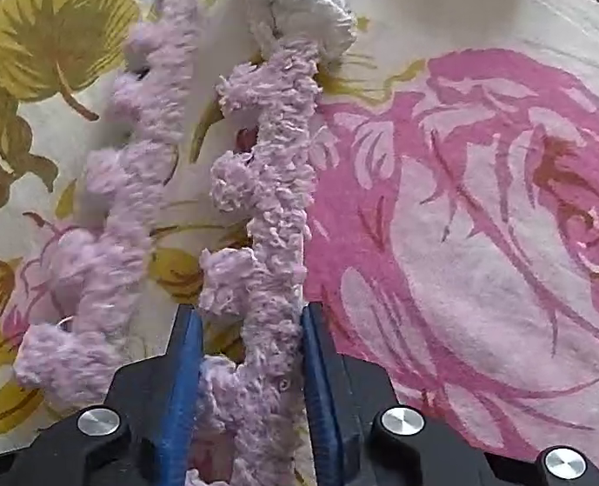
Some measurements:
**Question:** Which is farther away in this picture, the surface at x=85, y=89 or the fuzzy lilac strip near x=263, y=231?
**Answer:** That would be the surface at x=85, y=89.

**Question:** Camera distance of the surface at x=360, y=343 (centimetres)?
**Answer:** Estimated at 13.5 centimetres.

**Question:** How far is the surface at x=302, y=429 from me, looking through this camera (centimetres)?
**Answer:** Close to 12.3 centimetres.

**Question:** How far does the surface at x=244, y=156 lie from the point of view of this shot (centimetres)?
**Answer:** Roughly 14.5 centimetres.

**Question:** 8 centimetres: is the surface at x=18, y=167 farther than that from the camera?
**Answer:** Yes

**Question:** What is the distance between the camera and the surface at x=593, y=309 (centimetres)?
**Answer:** I'd estimate 12.9 centimetres.

